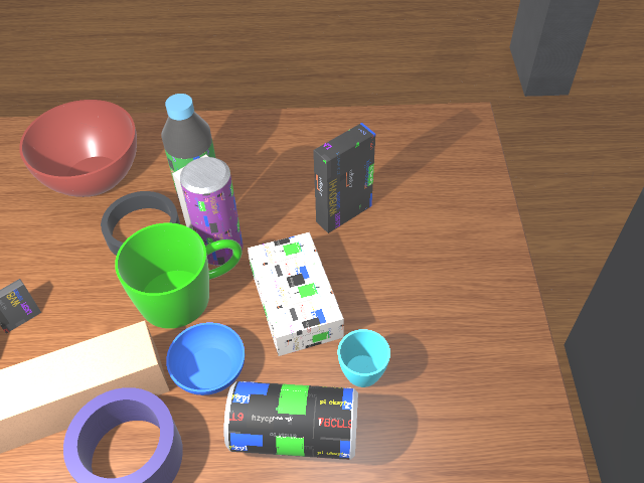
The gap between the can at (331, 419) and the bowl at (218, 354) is 1 cm.
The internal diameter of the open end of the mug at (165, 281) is 9 cm.
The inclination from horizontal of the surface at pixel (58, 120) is 79°.
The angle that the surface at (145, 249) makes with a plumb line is 5°.
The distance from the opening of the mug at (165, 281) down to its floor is 7 cm.
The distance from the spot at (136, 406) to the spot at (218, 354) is 11 cm.
